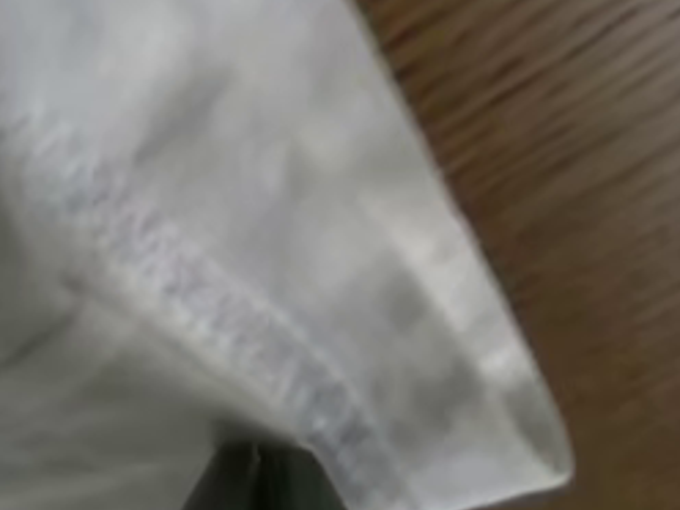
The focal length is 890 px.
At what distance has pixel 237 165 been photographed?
77 mm

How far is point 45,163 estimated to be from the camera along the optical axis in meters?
0.07

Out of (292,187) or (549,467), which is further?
(549,467)

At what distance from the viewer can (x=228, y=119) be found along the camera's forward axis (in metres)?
0.07

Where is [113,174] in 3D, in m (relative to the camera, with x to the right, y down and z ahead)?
(-0.020, -0.007, 0.075)

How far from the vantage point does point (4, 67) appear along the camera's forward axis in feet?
0.22

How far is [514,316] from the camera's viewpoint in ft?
0.31

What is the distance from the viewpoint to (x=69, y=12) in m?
0.07

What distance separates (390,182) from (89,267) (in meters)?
0.03

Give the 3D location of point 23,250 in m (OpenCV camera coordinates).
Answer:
(-0.028, 0.000, 0.078)

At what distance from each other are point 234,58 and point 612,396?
0.06 metres

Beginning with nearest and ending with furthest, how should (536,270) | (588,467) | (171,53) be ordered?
(171,53) < (536,270) < (588,467)

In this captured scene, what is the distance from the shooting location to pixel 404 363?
0.10 meters

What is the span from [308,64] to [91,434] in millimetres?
47

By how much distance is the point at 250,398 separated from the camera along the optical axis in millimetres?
93

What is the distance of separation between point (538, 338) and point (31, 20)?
0.06 m

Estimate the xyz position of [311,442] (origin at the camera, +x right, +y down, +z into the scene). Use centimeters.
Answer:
(-0.3, 2.0, 9.9)

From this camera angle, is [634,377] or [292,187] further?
[634,377]

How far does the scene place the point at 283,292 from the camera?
8.6 cm

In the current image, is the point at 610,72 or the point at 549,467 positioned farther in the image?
the point at 549,467

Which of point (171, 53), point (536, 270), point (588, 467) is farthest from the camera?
point (588, 467)

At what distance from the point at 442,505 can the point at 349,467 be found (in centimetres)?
1.4
